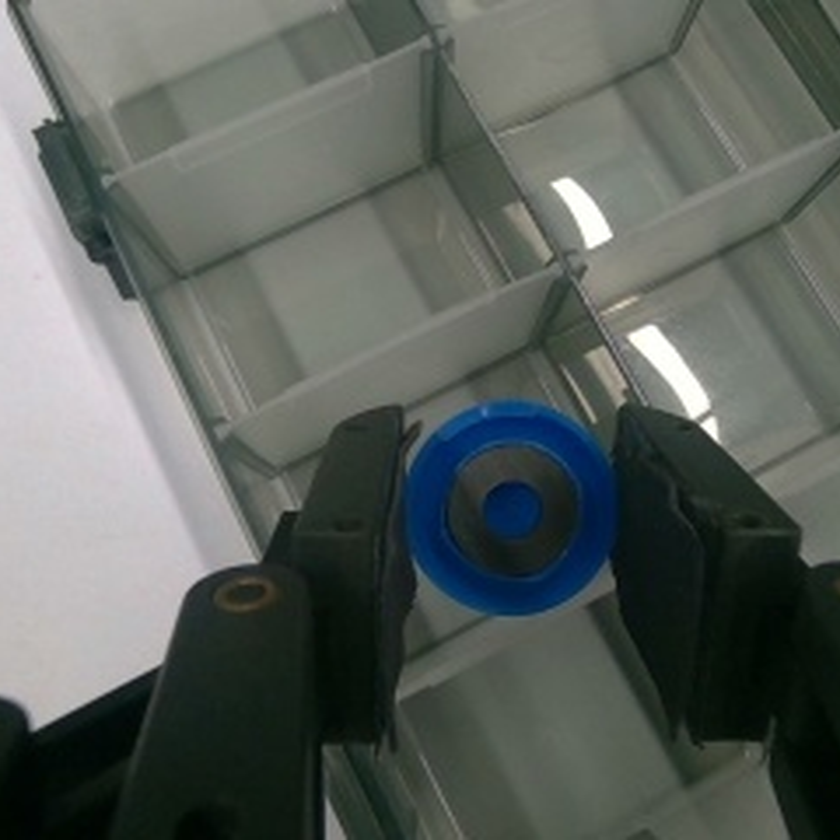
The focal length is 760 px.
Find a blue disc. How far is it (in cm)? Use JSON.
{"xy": [502, 428], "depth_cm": 9.0}
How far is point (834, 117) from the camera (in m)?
0.144
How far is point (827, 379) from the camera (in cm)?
16.6
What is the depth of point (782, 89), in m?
0.179
